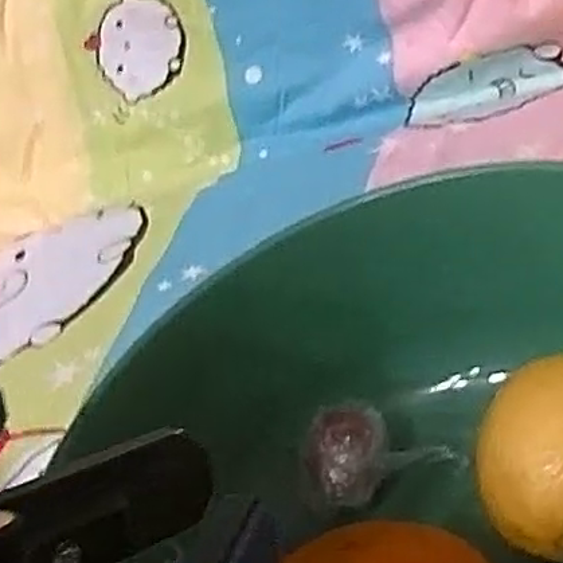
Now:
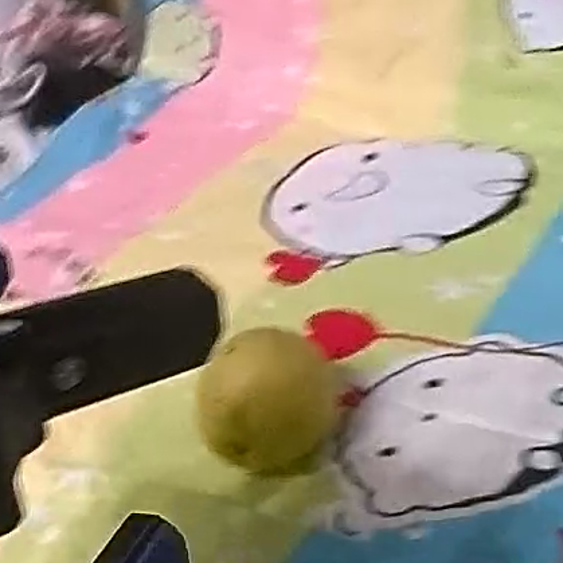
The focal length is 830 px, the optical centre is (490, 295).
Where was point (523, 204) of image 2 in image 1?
[131, 262]
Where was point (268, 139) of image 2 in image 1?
out of view
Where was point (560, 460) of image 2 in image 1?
hidden
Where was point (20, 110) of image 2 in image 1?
out of view
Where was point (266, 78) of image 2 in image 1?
out of view
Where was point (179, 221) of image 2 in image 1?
out of view
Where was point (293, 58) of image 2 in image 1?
out of view
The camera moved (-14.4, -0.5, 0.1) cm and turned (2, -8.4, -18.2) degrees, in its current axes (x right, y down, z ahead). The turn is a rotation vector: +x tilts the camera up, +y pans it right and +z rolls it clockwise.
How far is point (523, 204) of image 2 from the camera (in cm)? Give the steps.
Match in image 1: (131, 262)
Lens distortion: too large to triangulate
Estimated depth ≈ 46.9 cm
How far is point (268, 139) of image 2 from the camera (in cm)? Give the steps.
Match in image 1: out of view, so can't triangulate
Estimated depth ≈ 58.8 cm
